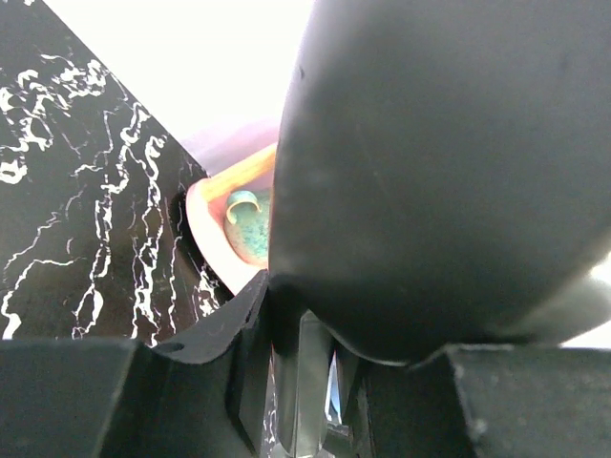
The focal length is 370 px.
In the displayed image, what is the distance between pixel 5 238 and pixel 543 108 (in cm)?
33.3

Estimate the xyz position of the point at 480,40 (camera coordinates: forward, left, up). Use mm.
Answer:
(47, -22, 25)

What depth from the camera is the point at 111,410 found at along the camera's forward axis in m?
0.03

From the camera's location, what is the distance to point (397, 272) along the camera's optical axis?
62 mm

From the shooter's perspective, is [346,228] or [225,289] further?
[225,289]

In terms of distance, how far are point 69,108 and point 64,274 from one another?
0.20 metres

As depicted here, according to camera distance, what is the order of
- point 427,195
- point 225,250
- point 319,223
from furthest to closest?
point 225,250
point 319,223
point 427,195

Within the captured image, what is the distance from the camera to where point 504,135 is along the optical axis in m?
0.05

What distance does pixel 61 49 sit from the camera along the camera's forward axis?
1.379 feet

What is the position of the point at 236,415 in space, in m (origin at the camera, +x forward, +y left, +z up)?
(0.073, 0.014, -0.036)

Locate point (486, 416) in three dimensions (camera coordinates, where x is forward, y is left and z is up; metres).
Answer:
(0.035, -0.017, -0.017)

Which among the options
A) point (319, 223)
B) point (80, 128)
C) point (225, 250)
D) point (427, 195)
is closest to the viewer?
point (427, 195)

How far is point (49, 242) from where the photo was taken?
29.8 cm

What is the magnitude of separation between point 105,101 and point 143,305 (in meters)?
0.27

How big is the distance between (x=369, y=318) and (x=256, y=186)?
0.64m

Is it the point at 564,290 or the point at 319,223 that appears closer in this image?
the point at 564,290

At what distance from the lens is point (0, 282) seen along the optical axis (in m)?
0.25

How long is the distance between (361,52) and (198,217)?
1.486ft

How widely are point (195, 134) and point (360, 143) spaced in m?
0.58

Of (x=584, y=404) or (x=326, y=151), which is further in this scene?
(x=326, y=151)

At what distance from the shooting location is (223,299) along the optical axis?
512 mm

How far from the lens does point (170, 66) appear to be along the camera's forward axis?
0.51 m

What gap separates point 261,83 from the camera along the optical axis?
0.55 m
